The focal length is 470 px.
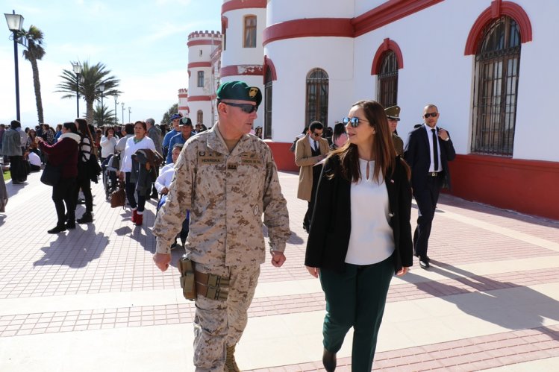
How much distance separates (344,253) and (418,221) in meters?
3.39

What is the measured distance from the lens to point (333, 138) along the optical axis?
633 centimetres

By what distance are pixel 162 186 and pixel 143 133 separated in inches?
86.0

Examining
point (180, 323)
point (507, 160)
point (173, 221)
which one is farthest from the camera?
point (507, 160)

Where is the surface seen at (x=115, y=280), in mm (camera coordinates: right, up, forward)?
(-1819, -1050, 5262)

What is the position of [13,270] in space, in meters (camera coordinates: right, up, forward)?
(-3.14, -1.00, 5.61)

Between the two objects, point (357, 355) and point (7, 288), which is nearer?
point (357, 355)

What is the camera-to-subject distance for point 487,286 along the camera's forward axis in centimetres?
514

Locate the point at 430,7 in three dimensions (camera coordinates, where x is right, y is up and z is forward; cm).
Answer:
(380, 451, 1197)

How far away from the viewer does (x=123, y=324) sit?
4.06 m

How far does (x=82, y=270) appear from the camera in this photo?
18.4 feet

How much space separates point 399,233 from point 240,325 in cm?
114

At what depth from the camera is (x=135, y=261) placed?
6.06 metres

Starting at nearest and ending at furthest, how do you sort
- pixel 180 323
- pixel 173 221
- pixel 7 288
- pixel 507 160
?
pixel 173 221 < pixel 180 323 < pixel 7 288 < pixel 507 160

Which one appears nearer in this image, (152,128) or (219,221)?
(219,221)

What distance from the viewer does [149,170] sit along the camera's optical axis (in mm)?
7801

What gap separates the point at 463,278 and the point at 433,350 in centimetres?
200

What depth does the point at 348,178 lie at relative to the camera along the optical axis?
2.79m

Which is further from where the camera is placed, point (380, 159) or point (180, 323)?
point (180, 323)

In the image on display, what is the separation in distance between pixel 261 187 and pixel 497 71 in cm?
914

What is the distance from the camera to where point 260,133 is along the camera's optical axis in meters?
22.8

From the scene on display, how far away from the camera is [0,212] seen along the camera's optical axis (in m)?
8.95

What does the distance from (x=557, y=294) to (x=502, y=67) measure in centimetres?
664
